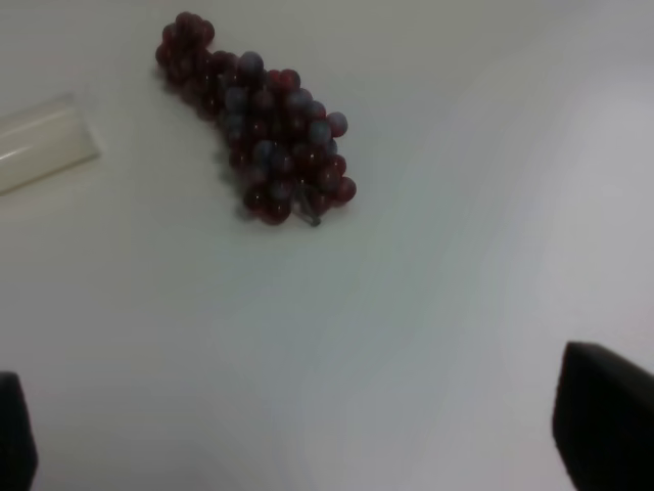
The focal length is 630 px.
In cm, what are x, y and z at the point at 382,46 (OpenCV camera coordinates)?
(4.4, -18.5, 55.2)

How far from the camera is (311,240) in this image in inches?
17.46

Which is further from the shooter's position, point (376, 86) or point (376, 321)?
point (376, 86)

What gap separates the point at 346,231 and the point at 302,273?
0.05 meters

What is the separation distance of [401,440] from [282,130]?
0.748 feet

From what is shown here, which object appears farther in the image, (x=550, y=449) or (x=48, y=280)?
(x=48, y=280)

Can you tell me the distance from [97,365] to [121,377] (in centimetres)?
1.8

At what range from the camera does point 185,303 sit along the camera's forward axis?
420mm

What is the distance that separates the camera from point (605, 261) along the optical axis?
425mm

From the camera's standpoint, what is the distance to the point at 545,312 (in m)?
0.41

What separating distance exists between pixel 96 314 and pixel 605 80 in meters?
0.43

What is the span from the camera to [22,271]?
0.44m

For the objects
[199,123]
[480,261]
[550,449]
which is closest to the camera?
[550,449]

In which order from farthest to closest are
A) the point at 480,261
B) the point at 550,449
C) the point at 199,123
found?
the point at 199,123, the point at 480,261, the point at 550,449

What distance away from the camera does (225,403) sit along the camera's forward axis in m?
0.38

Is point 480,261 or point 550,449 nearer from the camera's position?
point 550,449

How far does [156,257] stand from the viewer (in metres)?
0.44

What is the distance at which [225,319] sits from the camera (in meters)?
0.41

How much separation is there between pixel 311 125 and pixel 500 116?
163 mm

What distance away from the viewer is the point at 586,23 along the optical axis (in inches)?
21.98

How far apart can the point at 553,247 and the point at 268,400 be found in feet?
0.72

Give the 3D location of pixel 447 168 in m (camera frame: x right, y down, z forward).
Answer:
(0.086, -0.068, 0.474)

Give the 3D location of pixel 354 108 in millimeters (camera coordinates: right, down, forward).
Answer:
(17, -122, 512)
